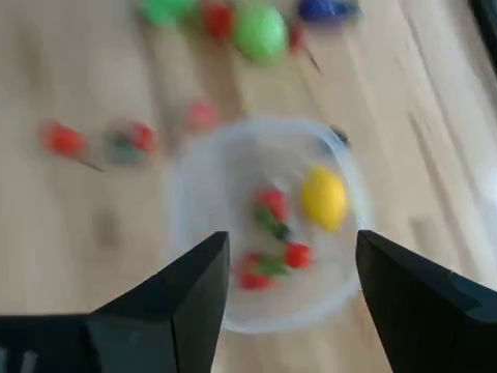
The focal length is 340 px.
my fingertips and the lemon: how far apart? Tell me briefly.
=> From the fingertips, the distance to the lemon comes to 18.8 cm.
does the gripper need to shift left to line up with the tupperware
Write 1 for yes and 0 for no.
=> 1
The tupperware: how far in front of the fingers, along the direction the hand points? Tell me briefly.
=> Along the tool axis, the tupperware sits beyond the tool tip by 20.6 cm.
